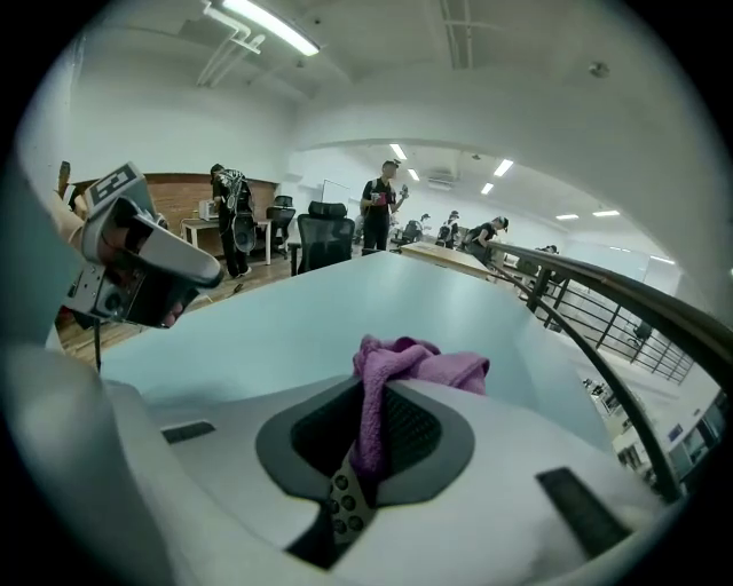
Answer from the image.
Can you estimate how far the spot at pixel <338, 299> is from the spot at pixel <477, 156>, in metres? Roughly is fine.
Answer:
4.60 m or so.
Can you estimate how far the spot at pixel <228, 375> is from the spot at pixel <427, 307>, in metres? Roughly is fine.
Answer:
0.45 m or so.
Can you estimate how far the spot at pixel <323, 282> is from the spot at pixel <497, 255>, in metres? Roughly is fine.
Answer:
2.25 m or so.
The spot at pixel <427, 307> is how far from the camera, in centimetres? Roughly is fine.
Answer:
It's 46 cm away.
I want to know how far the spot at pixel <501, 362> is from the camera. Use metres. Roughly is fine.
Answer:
I'd estimate 0.28 m.
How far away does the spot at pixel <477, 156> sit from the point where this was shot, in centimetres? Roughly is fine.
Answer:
That's 289 cm.
